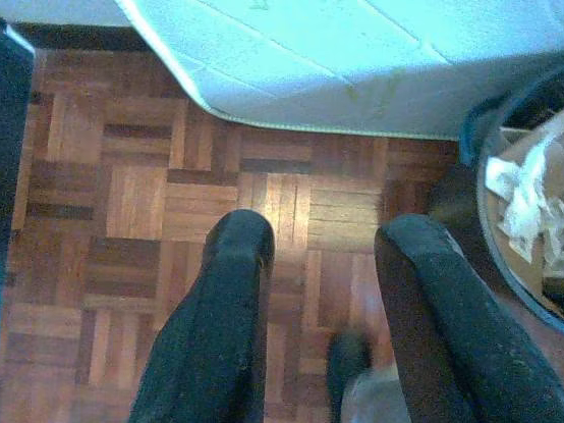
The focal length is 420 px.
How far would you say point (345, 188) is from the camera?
69.1 centimetres

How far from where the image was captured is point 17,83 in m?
0.729

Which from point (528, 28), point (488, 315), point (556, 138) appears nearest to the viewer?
point (488, 315)

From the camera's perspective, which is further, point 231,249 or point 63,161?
point 63,161

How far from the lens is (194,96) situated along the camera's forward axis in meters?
0.575

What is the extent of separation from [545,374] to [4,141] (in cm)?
83.7

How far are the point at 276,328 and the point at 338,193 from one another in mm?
246

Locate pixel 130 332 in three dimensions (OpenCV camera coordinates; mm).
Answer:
(-254, 204, 698)

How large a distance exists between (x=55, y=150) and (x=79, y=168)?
0.188ft

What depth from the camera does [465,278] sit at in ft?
0.227

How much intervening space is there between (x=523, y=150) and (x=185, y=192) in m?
0.511

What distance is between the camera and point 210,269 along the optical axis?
7.3cm

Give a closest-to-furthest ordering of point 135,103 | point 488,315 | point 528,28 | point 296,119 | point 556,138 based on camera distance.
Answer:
1. point 488,315
2. point 528,28
3. point 556,138
4. point 296,119
5. point 135,103

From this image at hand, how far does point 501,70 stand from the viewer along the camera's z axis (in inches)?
16.63

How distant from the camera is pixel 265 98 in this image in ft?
1.850

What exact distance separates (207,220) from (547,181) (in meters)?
0.501

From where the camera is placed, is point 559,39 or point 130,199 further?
point 130,199

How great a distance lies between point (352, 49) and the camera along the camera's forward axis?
1.311 feet

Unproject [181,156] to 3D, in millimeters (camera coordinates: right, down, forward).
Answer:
(-173, -94, 720)

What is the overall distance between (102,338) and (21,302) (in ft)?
0.511

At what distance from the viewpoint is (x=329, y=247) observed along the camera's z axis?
683 mm

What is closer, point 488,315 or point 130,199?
point 488,315

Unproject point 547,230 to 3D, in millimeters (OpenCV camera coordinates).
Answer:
(330, 24, 500)
